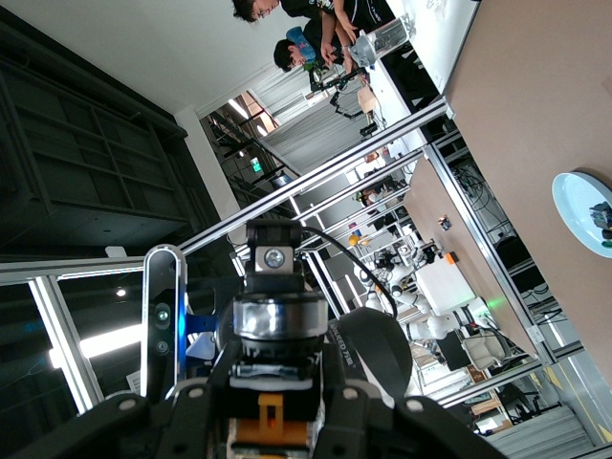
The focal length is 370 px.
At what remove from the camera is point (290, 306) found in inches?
5.08

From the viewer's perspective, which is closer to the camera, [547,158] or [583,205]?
[583,205]

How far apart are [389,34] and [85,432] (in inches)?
51.49

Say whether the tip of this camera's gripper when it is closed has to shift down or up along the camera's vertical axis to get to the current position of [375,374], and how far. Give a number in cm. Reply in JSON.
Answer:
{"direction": "down", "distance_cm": 3.7}

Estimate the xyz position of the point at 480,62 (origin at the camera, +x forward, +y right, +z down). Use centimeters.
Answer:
(85.1, 39.9, -39.1)

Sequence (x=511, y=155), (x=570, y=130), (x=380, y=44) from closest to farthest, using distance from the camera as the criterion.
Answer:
(x=570, y=130) < (x=511, y=155) < (x=380, y=44)

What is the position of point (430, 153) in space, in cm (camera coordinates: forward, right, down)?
(178.2, 59.0, -37.4)

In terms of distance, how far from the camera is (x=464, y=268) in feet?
8.317

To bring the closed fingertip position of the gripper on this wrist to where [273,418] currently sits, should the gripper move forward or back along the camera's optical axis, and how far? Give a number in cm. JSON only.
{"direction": "back", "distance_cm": 4.2}

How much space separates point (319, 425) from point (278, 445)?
0.049 feet

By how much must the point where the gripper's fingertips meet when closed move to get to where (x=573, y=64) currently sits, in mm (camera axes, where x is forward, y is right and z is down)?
(411, 426, -321)

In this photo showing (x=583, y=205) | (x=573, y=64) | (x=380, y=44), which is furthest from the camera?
(x=380, y=44)

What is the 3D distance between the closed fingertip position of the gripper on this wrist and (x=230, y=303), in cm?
10.3

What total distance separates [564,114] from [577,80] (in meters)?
0.082

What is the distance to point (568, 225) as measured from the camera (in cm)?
78.4

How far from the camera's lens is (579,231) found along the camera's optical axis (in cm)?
76.9

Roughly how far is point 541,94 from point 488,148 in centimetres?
39.3

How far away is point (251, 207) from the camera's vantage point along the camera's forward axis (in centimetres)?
142.8

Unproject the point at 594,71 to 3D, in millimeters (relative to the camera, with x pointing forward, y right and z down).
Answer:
(541, 421, -236)

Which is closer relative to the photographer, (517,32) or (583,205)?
(517,32)

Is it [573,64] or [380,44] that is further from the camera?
[380,44]

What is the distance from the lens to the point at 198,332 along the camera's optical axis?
253 mm

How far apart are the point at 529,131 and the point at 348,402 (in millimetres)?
876

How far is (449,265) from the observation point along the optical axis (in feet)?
8.487

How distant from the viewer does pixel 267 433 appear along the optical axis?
0.393 feet

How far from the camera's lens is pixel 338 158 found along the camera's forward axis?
1339 mm

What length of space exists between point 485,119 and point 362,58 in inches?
18.21
